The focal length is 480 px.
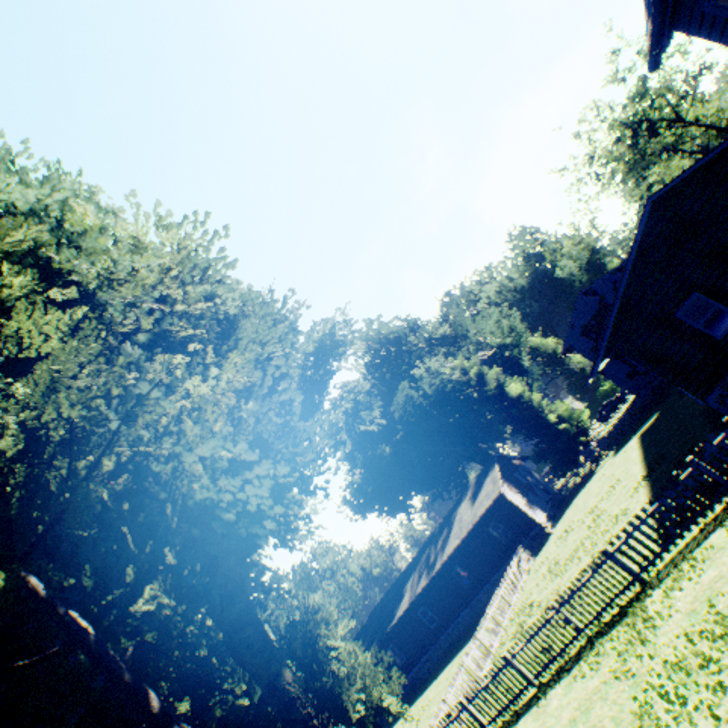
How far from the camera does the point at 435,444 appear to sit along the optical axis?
179ft

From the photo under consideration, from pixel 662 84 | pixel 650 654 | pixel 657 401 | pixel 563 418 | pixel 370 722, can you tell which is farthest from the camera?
pixel 662 84

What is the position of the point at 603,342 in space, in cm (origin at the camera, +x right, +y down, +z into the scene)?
(902, -83, 1946)

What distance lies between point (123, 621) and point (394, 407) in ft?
131

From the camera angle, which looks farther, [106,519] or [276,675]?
[276,675]

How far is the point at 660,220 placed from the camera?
19.0 metres

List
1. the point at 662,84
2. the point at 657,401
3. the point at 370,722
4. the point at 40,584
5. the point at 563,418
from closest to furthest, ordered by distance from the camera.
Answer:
the point at 40,584
the point at 370,722
the point at 657,401
the point at 563,418
the point at 662,84

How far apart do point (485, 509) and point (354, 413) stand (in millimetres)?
12174

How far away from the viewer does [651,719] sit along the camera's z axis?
9.58 meters

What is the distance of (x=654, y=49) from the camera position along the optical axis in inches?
334

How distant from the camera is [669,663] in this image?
10.4 metres

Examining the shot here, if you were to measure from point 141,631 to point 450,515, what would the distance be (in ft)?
116

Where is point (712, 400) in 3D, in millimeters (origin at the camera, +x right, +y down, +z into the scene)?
(12284, 1274, 18571)

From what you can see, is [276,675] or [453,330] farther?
[453,330]

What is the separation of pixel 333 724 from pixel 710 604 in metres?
16.4

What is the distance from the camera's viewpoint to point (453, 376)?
50.5m

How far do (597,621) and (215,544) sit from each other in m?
13.2

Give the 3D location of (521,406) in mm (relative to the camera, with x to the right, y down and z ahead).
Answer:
(14171, 3844, 46078)

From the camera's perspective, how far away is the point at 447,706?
19997 millimetres

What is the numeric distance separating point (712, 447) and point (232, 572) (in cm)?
2349

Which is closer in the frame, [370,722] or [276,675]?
[370,722]

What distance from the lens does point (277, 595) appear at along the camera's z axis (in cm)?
6835

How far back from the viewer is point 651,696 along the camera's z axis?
33.3ft
